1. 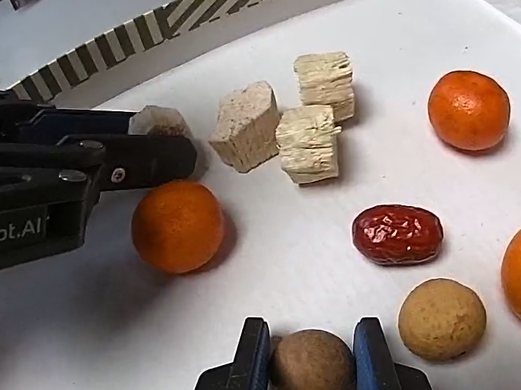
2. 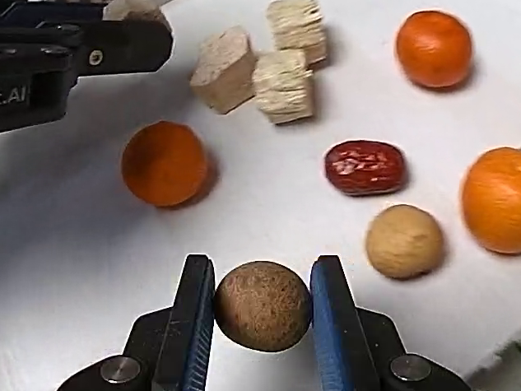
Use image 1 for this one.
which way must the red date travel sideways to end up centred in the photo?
left
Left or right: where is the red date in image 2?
right
